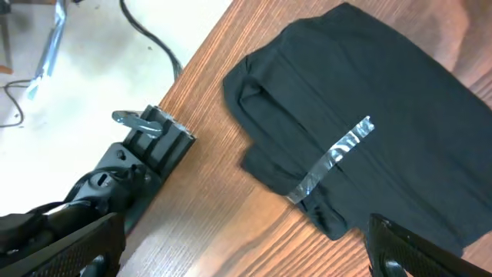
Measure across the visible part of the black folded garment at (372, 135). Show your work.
Real span ≈ 18.0 cm
Edges: (308, 215), (433, 60)
Apparent span = √((433 - 308)² + (215 - 60)²) = 199 px
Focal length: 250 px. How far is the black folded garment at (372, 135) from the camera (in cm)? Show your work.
Distance from the camera = focal length × real span / apparent span = 250 × 18.0 / 199 = 22.6 cm
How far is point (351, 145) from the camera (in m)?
0.221
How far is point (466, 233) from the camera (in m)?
0.215
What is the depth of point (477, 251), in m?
0.245
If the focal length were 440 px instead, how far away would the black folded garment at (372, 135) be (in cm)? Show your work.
Distance from the camera = focal length × real span / apparent span = 440 × 18.0 / 199 = 39.8 cm
